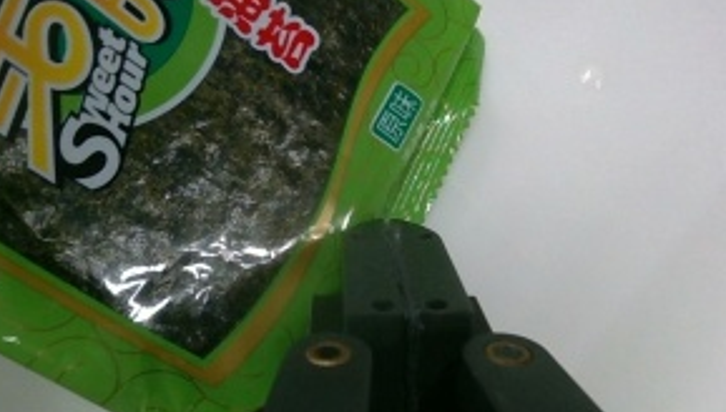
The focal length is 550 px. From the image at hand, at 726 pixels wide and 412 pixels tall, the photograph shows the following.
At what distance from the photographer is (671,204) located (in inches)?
6.54

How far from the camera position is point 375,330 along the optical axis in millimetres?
80

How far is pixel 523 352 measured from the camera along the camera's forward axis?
73mm

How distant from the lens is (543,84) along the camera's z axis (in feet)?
0.535

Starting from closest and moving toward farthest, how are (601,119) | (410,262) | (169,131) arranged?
1. (410,262)
2. (169,131)
3. (601,119)

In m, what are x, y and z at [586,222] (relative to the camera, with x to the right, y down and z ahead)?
(0.064, 0.005, 0.160)

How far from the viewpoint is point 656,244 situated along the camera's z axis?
6.43 inches

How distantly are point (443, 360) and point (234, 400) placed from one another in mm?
41

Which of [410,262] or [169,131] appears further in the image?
[169,131]

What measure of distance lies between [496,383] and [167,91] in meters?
0.088

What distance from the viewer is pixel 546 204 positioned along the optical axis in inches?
6.22

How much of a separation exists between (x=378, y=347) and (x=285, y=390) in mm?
21

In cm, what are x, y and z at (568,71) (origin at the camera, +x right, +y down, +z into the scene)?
(6.0, -3.9, 16.5)

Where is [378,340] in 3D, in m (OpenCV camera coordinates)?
(0.002, 0.020, 0.080)

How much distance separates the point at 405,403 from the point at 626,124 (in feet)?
0.404

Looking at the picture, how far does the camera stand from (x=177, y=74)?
0.116 meters

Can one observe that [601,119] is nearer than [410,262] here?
No

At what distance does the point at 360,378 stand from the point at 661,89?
0.488ft

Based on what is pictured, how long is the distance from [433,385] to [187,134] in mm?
73

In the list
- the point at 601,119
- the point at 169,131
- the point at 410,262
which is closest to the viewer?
the point at 410,262

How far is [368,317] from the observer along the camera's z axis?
80 mm

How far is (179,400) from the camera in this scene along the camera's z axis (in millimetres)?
94
